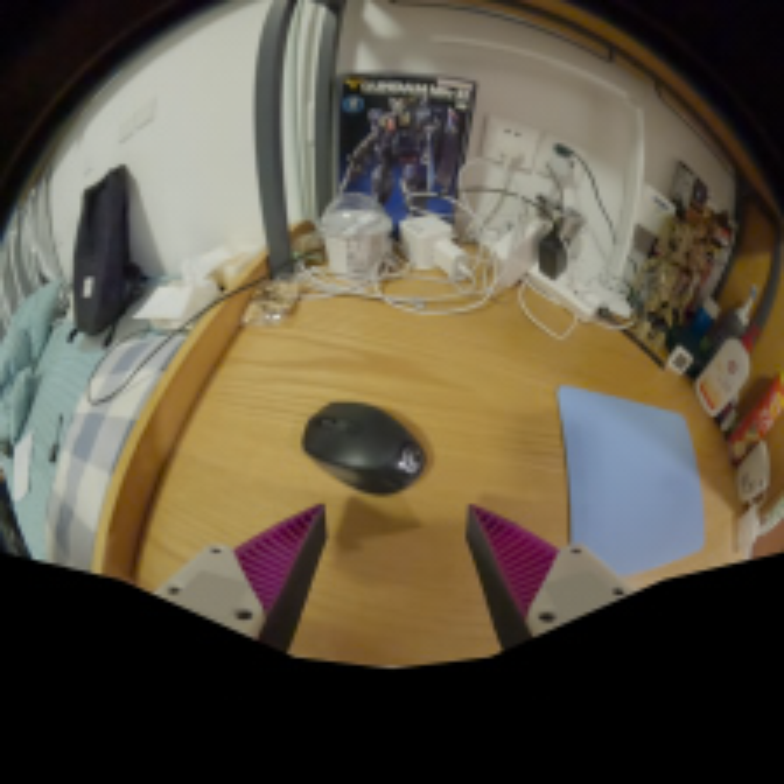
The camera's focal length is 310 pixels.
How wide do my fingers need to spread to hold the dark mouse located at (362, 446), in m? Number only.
0.058
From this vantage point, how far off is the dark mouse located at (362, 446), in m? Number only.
0.220
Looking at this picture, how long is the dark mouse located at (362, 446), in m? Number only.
0.088
